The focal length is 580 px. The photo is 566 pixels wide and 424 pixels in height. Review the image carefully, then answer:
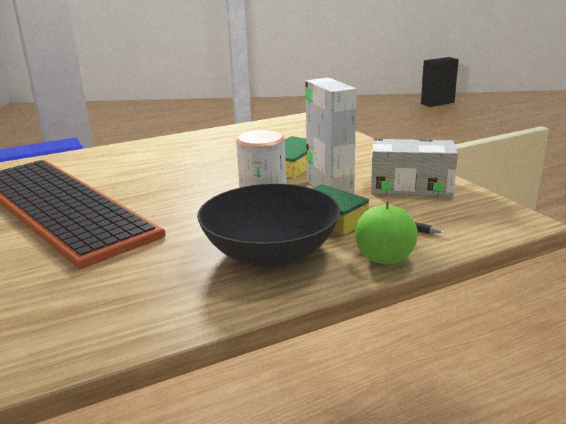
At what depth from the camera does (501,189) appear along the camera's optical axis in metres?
2.250

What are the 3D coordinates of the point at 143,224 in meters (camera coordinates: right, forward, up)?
(-0.199, 0.823, -0.018)

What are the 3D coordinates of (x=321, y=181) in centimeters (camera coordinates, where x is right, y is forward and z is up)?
(6.3, 94.1, 5.0)

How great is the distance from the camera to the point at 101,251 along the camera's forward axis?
76.0 cm

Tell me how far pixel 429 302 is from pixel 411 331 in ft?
0.557

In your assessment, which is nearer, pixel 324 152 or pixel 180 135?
pixel 324 152

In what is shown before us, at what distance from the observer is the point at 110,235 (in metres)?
0.794

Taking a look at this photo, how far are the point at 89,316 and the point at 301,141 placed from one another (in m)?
0.560

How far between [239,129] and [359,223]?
0.642 metres

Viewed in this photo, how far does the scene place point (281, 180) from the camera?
883mm

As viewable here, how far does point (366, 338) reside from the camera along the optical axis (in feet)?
5.412

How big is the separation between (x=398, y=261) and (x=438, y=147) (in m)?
0.282

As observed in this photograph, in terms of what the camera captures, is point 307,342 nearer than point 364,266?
No

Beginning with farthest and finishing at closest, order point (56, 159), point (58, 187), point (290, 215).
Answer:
point (56, 159) > point (58, 187) > point (290, 215)

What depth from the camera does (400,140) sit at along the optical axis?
0.957 m

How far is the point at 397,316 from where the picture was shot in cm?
174.1

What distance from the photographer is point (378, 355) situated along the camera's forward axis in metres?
1.580

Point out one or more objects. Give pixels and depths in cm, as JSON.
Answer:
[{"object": "can", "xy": [261, 157], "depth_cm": 85.1}, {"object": "box", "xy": [330, 133], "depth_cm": 87.7}, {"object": "keyboard", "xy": [73, 214], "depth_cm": 86.3}]
